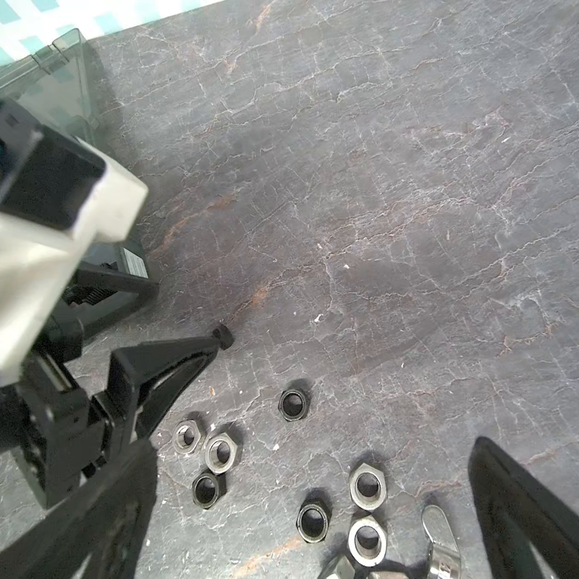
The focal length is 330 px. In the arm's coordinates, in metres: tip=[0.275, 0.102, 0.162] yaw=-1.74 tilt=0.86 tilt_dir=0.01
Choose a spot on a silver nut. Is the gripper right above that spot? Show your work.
Silver nut: pixel (367, 479)
Where the gripper would land: (350, 433)
Offset right in the image ≈ 0.011 m
Offset up in the image ≈ -0.027 m
Image right, in the arm's axes = (cos(yaw), sin(yaw)) = (cos(-1.74), sin(-1.74)) = (-0.168, -0.986)
Image up, in the arm's axes = (-sin(yaw), cos(yaw)) = (0.986, -0.168)
Move = offset right × image right + offset up × image up = 0.011 × (-0.168, -0.986) + (-0.027) × (0.986, -0.168) = (-0.028, -0.006) m
Goal = tip + move = (0.275, 0.102) + (-0.028, -0.006) = (0.247, 0.096) m
Length of the move = √((-0.028)² + (-0.006)²) = 0.029 m
Lined up (within 0.02 m)? 0.029 ≥ 0.02, so no
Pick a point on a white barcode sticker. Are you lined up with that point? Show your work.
White barcode sticker: pixel (135, 264)
Where the gripper would land: (350, 433)
Offset right in the image ≈ -0.174 m
Offset up in the image ≈ 0.124 m
Image right, in the arm's axes = (cos(yaw), sin(yaw)) = (cos(-1.74), sin(-1.74)) = (-0.168, -0.986)
Image up, in the arm's axes = (-sin(yaw), cos(yaw)) = (0.986, -0.168)
Move = offset right × image right + offset up × image up = -0.174 × (-0.168, -0.986) + 0.124 × (0.986, -0.168) = (0.151, 0.151) m
Goal = tip + move = (0.275, 0.102) + (0.151, 0.151) = (0.426, 0.253) m
Length of the move = √(0.151² + 0.151²) = 0.214 m
Lined up (within 0.02 m)? 0.214 ≥ 0.02, so no
